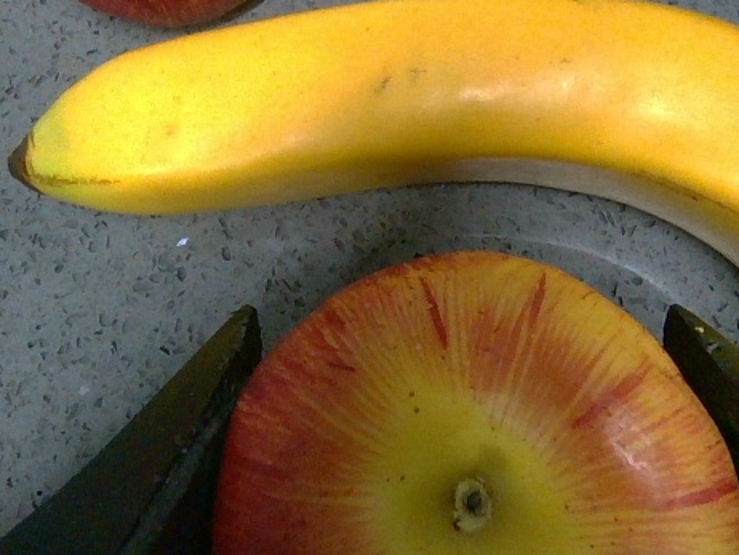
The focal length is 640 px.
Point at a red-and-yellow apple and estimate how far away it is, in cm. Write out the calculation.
Position in the image: (482, 418)
Endpoints: (237, 405), (701, 405)
Size in pixels = 701 - 237 = 464 px
Real size ≈ 5.3 cm
Distance = focal length · real size / size in pixels = 640 · 5.3 / 464 = 7.3 cm
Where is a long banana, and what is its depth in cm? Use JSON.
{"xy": [520, 104], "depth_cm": 11.1}
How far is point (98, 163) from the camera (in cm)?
11.8
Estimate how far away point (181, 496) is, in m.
0.066
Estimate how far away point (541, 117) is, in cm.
11.1
